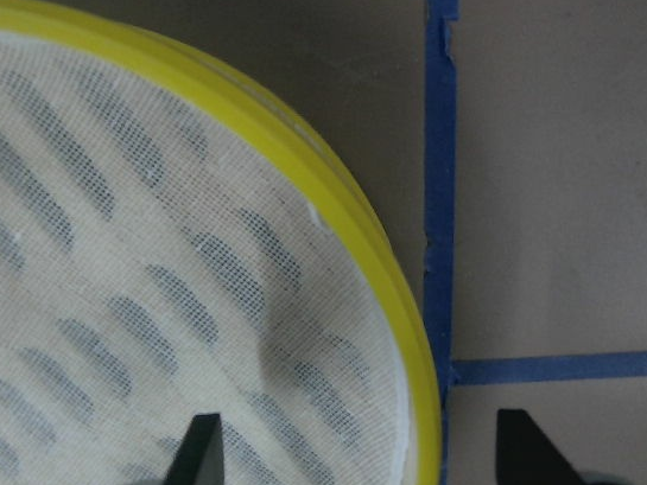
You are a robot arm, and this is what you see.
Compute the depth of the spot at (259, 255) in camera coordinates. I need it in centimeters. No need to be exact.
16 cm.
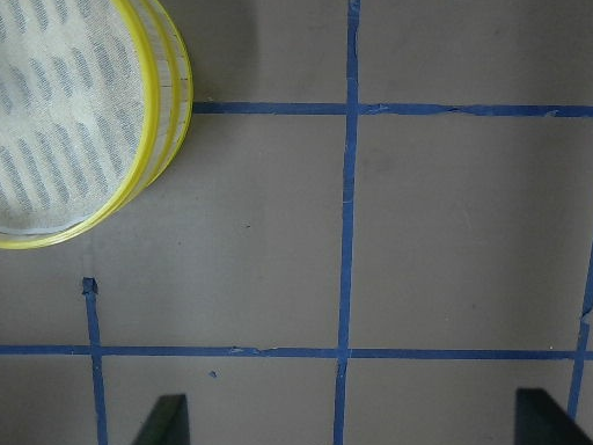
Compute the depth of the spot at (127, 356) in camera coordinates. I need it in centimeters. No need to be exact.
54 cm.
